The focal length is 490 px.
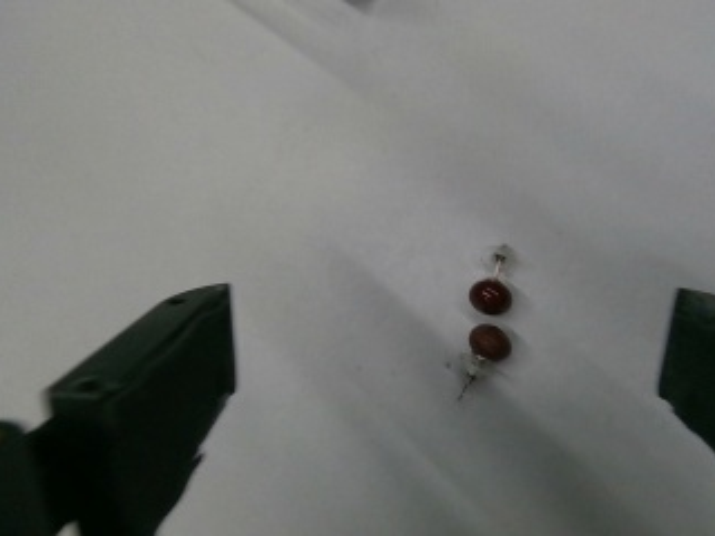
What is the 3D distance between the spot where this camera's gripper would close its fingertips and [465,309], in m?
0.02

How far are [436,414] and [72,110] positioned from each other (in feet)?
0.58

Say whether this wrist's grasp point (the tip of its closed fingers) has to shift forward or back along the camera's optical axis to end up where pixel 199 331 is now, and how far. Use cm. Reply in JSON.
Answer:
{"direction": "back", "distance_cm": 3.3}

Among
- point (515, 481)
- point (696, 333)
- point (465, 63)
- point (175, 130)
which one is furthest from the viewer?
point (175, 130)

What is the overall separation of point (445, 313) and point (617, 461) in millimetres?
55

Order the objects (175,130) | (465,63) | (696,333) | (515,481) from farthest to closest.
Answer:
(175,130) > (465,63) > (515,481) > (696,333)

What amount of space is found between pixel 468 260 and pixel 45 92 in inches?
7.06

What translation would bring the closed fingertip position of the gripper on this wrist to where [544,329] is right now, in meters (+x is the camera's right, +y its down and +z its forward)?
(0.031, 0.010, 0.013)

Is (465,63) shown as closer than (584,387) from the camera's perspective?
No

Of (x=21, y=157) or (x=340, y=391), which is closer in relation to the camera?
(x=340, y=391)

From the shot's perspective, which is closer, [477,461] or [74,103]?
[477,461]

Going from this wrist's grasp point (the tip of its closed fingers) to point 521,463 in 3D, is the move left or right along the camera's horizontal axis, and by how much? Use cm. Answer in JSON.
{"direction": "right", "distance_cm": 2.3}

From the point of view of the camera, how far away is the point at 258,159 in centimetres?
16.4

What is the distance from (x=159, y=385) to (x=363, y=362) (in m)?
0.07

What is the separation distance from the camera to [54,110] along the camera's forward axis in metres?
0.20

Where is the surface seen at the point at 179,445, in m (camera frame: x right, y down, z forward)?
(-0.026, 0.026, 0.073)

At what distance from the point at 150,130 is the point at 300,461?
0.13 m

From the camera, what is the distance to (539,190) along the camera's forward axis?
0.441ft

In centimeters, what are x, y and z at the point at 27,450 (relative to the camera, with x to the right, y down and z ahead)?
(-3.6, 2.0, 5.7)

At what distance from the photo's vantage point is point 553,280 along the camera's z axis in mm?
127

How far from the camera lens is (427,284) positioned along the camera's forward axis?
0.447 feet

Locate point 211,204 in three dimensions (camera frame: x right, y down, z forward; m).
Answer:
(-0.048, -0.021, 0.164)

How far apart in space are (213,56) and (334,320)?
0.11m

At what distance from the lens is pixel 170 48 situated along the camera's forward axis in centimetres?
18.9

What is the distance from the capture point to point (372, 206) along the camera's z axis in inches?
5.81

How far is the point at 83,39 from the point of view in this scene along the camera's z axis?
0.20 m

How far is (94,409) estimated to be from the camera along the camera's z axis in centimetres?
5.8
